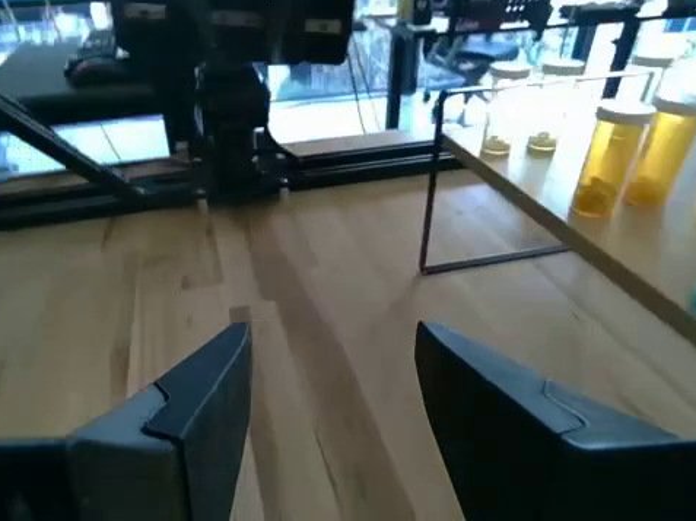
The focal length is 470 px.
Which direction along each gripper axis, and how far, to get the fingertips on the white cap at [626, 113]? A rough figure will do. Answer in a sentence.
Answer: To land the fingertips on the white cap at [626, 113], translate the gripper 16cm to the right, 4cm up and 16cm forward.
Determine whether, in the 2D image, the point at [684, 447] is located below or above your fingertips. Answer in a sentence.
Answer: In the 2D image, the point at [684, 447] is below the fingertips.
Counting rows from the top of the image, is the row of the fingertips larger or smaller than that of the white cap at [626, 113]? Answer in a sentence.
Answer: The row number is larger for the fingertips.
